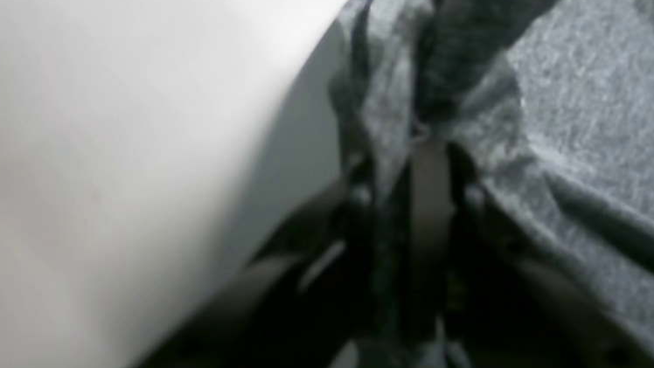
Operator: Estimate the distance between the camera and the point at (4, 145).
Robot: around 0.171m
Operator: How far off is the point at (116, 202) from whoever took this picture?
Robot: around 0.175m
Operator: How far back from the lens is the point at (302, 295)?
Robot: around 0.079m
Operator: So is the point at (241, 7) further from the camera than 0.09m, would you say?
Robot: yep
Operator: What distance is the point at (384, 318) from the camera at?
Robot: around 0.107m
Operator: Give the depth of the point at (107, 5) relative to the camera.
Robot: around 0.189m
